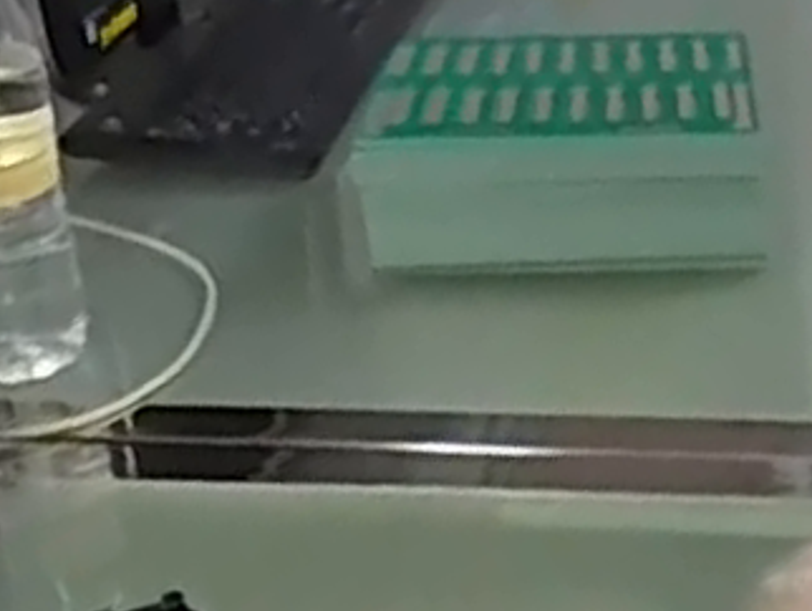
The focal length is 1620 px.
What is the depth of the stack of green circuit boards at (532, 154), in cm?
89.7
